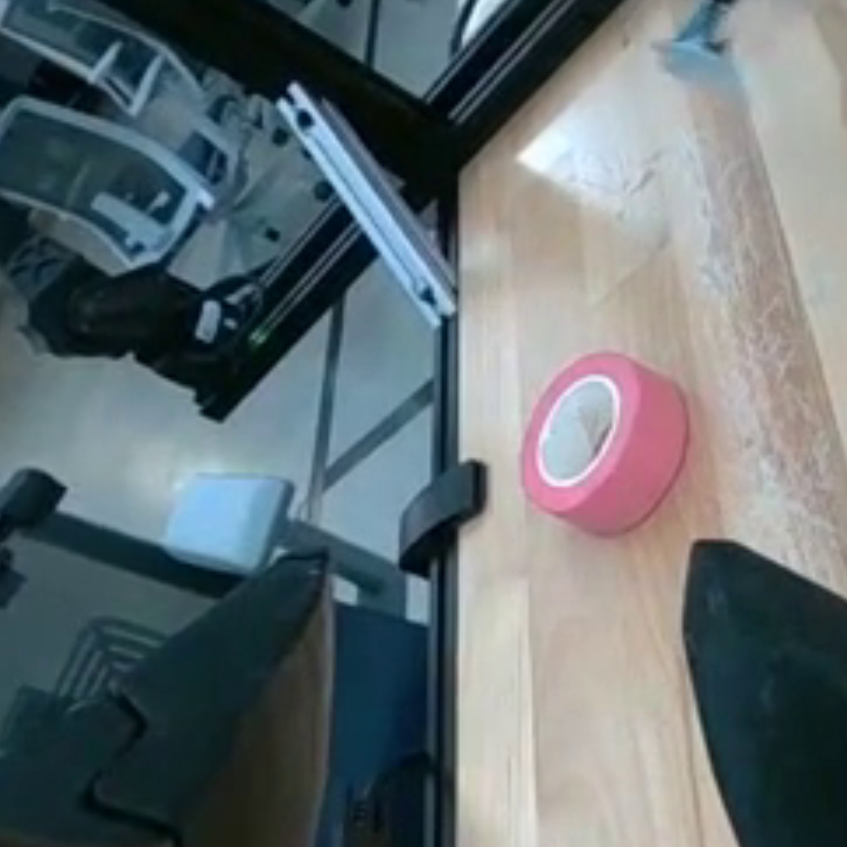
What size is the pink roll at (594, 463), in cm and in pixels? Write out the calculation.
Actual size: about 5.7 cm
Edges: (567, 518), (642, 368)
Size in the image = sqrt((642 - 567)^2 + (518 - 368)^2) = 168 px
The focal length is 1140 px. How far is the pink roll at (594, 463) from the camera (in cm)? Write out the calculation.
Distance from the camera = focal length * actual size / size in the image = 1140 * 5.7 / 168 = 38.7 cm
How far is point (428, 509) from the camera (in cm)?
49.9
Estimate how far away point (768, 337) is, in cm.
37.5
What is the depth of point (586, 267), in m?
0.49
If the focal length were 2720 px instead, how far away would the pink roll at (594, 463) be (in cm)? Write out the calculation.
Distance from the camera = focal length * actual size / size in the image = 2720 * 5.7 / 168 = 92.3 cm
